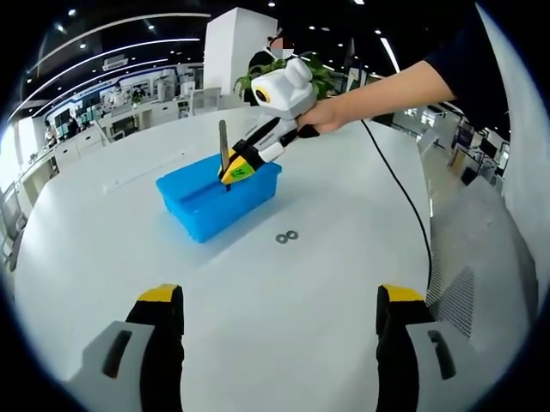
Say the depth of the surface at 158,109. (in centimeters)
Looks like 180.0 centimeters.
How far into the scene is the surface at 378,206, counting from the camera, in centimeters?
The surface at 378,206 sits about 30.9 centimeters away.
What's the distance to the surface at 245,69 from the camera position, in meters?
It's 2.446 meters away.
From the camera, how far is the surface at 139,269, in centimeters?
The camera is 16.5 centimeters from the surface at 139,269.
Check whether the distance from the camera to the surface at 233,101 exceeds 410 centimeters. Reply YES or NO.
NO
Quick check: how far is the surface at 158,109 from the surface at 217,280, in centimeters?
Straight line: 266.1 centimeters.
